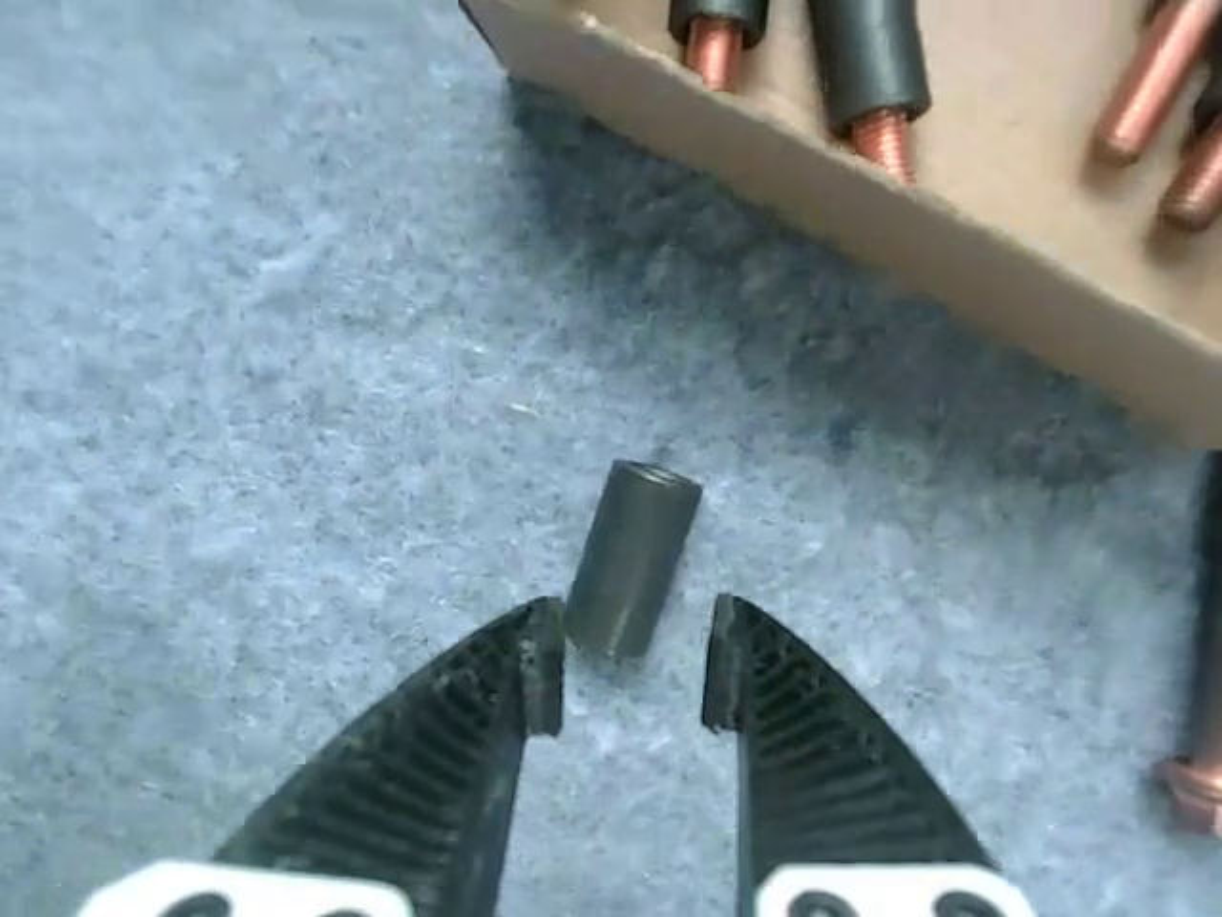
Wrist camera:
deeper of the dark sleeve at (631,558) and the cardboard box at (896,220): dark sleeve
Euclidean distance the dark sleeve at (631,558) to the cardboard box at (896,220) (centimeters): 7.2
the dark sleeve at (631,558) max extent (centimeters): 3.7
object width the dark sleeve at (631,558) (centimeters): 1.8
